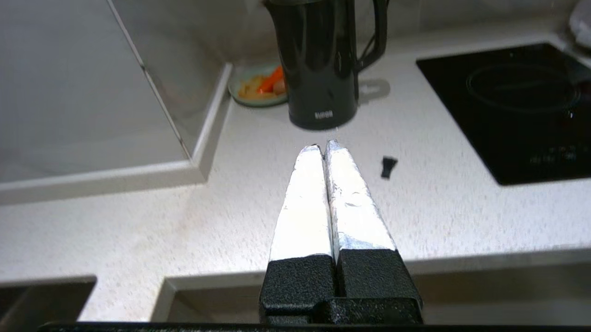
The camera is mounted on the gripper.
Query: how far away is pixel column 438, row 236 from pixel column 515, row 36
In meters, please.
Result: 0.662m
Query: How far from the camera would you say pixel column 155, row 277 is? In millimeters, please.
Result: 403mm
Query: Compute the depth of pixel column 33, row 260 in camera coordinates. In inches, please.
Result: 17.8in
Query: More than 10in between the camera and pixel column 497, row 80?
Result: Yes
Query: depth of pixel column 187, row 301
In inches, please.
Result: 16.9in
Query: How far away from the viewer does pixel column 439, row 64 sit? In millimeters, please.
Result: 705mm
